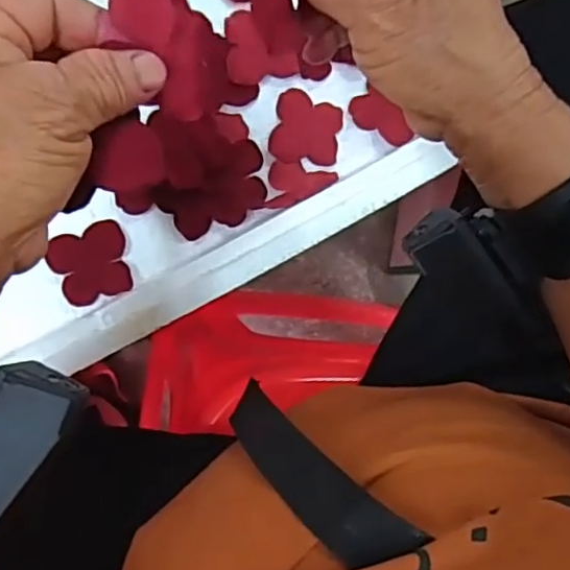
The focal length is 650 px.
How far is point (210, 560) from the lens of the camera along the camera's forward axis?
0.321m

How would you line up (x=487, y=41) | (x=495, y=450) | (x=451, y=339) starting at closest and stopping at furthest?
(x=487, y=41)
(x=495, y=450)
(x=451, y=339)

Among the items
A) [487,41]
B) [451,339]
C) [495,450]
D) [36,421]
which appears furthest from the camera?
[451,339]

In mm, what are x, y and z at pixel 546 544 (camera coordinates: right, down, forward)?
(73, 73, 182)

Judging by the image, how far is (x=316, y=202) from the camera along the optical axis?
41.8cm

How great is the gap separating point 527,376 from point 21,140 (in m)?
0.267

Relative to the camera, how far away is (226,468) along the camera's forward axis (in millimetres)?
352

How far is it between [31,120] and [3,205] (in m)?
0.028

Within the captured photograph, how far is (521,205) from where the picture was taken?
0.270 m

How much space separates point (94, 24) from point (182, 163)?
0.182m

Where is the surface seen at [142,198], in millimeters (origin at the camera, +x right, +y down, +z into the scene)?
(-93, -56, 427)

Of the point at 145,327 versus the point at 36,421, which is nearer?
the point at 36,421

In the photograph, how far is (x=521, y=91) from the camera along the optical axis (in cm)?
25.1

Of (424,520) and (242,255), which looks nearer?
(424,520)

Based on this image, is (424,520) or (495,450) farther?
(495,450)

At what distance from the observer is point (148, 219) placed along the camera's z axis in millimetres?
434

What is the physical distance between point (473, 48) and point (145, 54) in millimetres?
122

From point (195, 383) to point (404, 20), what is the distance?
373 millimetres

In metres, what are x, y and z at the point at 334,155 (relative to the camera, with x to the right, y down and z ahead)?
(0.035, -0.091, 0.459)

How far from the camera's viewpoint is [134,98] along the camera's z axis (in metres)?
0.242

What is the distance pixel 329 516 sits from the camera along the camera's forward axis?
0.235 meters

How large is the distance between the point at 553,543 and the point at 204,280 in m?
0.255

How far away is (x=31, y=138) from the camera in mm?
208
